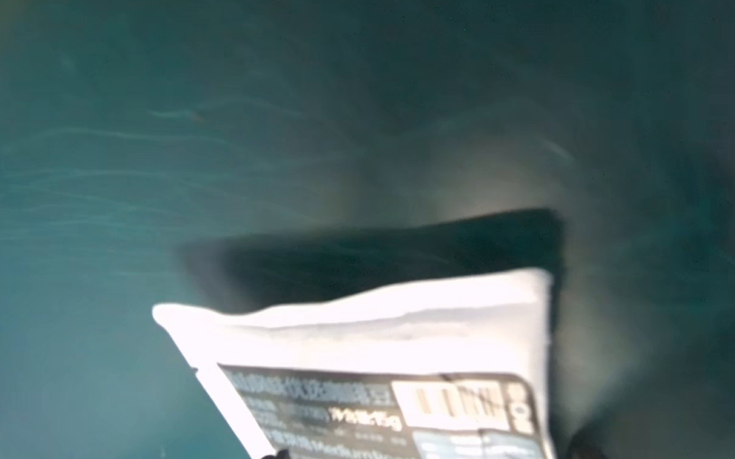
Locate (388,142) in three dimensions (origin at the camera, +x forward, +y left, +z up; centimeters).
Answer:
(7.1, -0.4, 1.4)

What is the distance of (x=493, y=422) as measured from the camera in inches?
3.32

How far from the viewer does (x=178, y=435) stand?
174mm

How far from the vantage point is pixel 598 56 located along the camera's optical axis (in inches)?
2.05

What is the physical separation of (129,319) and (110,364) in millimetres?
37

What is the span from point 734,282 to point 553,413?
44mm

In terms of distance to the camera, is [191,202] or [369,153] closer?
[369,153]

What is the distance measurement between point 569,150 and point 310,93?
0.043 metres

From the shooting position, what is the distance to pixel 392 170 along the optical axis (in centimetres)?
7.3

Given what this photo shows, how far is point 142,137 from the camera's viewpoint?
96mm

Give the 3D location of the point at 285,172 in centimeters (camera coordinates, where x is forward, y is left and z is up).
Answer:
(8.4, 1.5, 1.0)

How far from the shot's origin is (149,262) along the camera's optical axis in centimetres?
11.9

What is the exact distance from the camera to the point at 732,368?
0.063 metres

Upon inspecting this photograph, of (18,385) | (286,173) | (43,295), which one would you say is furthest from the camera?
(18,385)

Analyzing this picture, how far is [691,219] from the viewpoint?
0.055m

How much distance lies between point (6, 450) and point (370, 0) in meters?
0.385

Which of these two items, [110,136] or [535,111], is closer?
[535,111]

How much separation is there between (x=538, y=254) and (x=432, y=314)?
0.024 meters

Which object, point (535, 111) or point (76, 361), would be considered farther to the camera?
point (76, 361)

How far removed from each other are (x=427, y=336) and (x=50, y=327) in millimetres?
155

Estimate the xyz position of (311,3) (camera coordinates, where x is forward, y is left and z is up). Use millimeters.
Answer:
(66, 8, 32)

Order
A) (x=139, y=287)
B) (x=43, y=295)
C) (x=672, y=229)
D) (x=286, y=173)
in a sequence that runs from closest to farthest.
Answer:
(x=672, y=229), (x=286, y=173), (x=139, y=287), (x=43, y=295)

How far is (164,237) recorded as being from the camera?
11.0 centimetres
